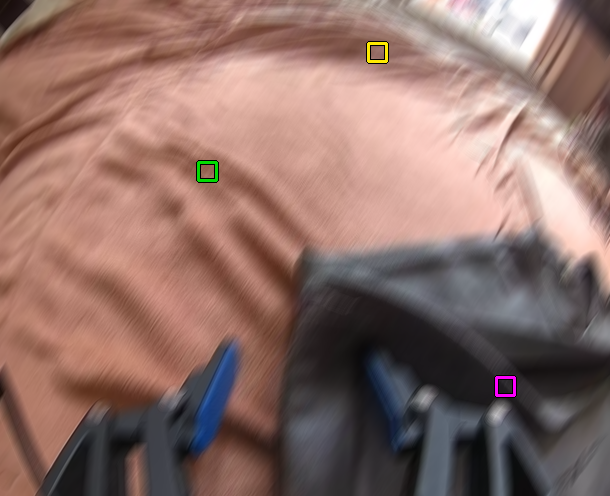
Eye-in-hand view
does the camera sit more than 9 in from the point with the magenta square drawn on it No.
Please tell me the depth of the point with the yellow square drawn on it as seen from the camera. 12.7 in.
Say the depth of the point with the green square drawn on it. 6.4 in.
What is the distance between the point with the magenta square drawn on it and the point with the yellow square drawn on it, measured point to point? 17.3 in.
